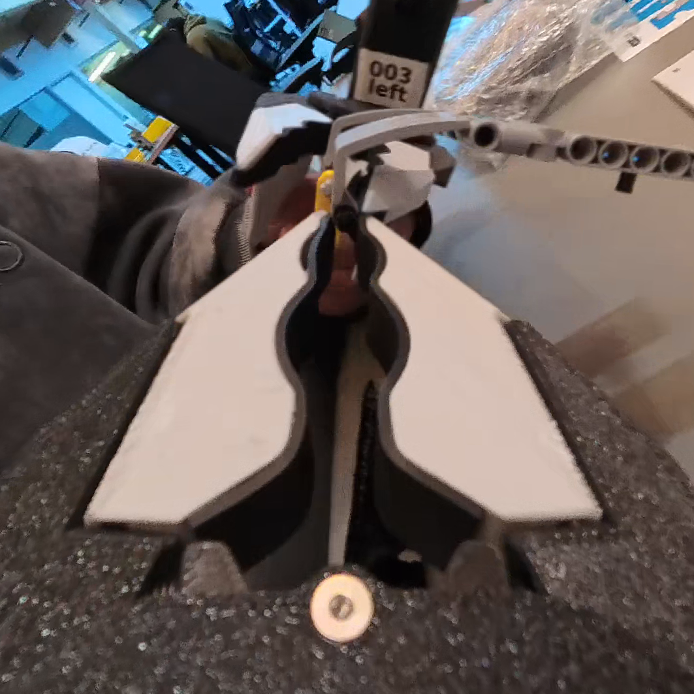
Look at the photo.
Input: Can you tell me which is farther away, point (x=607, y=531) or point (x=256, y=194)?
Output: Point (x=256, y=194)
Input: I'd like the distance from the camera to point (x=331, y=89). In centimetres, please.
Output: Roughly 81.0 cm
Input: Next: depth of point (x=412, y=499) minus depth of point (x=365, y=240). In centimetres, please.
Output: Roughly -4.5 cm
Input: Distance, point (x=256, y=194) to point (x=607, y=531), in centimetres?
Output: Roughly 17.8 cm
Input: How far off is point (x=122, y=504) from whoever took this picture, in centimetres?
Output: Roughly 6.9 cm
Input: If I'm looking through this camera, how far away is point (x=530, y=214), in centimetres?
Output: Roughly 29.6 cm
